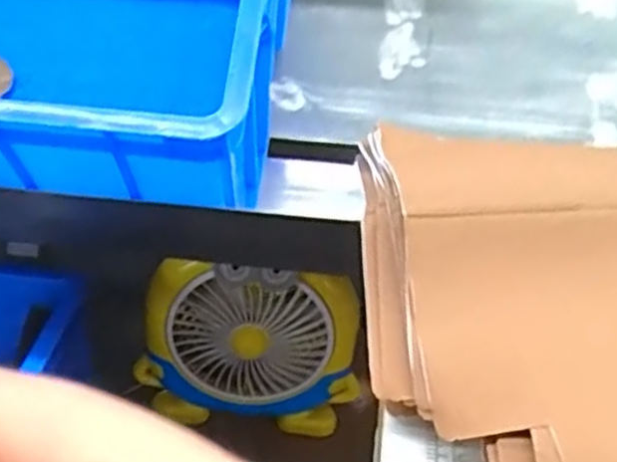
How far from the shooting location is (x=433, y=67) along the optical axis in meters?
0.782

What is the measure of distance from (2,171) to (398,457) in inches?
14.66

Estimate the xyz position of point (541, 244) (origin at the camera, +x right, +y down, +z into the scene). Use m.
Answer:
(0.129, 0.010, 0.435)

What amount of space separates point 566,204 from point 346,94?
36.0 cm

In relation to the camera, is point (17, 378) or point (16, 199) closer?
point (17, 378)

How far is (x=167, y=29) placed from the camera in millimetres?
818

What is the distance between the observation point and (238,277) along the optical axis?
0.774 m

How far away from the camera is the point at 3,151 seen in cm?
55.6

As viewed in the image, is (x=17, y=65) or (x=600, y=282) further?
(x=17, y=65)

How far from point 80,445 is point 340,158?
0.487m

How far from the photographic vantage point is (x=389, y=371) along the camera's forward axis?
0.405m

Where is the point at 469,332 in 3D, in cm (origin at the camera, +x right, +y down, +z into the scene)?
(8.5, 5.5, 40.2)

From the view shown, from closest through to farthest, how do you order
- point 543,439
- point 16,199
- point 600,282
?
point 543,439 → point 600,282 → point 16,199

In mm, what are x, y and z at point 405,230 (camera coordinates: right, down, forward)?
(54, 2, 436)

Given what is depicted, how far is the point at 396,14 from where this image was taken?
80.5cm

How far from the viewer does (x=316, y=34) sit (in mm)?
819

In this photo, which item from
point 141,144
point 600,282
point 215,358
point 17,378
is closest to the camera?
point 17,378

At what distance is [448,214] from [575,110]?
376mm

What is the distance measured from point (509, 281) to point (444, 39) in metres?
0.435

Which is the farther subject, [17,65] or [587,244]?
[17,65]

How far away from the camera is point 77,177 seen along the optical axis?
22.32 inches

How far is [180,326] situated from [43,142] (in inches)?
12.90

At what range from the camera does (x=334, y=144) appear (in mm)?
745
